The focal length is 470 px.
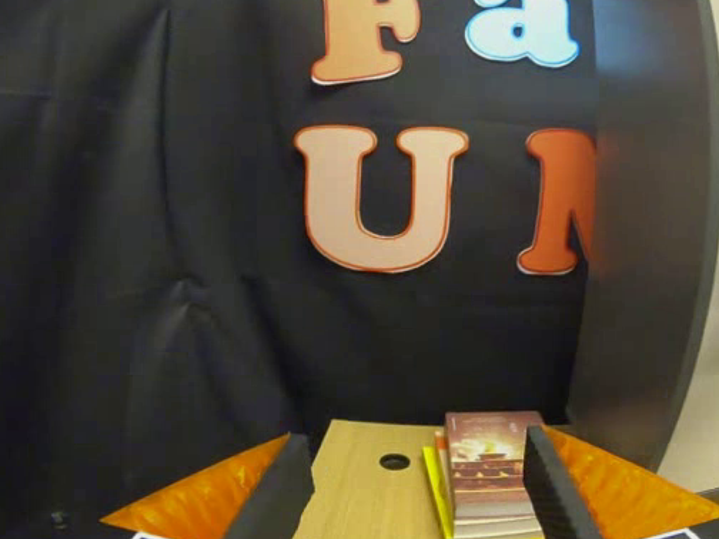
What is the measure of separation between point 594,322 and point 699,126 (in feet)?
1.382

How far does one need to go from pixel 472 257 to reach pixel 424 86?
405mm

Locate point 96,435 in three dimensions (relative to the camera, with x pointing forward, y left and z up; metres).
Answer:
(0.703, 0.499, -0.354)

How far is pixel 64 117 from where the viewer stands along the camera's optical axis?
0.635 m

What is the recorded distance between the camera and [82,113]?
0.668m

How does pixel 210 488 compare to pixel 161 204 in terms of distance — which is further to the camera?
pixel 161 204

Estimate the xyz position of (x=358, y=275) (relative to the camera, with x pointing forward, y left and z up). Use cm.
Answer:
(95.4, 0.3, -1.5)

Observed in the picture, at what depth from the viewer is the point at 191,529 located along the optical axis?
0.091 metres

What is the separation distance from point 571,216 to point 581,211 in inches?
0.90

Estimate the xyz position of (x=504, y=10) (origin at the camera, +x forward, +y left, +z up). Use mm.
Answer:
(795, -288, 620)

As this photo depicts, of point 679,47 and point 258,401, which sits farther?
point 258,401

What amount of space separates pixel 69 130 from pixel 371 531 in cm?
89.2

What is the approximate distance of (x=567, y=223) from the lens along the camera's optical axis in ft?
2.748

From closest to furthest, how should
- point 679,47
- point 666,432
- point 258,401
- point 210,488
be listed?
point 210,488 < point 679,47 < point 666,432 < point 258,401

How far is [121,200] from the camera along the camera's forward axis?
2.578ft

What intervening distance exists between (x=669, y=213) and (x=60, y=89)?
0.935 metres

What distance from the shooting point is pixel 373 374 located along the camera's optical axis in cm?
100.8

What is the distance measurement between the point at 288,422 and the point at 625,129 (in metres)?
1.024

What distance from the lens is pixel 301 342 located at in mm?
1020

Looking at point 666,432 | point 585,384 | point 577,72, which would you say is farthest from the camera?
point 577,72

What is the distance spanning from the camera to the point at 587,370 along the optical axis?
2.261 ft

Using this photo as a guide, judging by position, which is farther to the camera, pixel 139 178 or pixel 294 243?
pixel 294 243

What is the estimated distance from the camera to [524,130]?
0.828 m
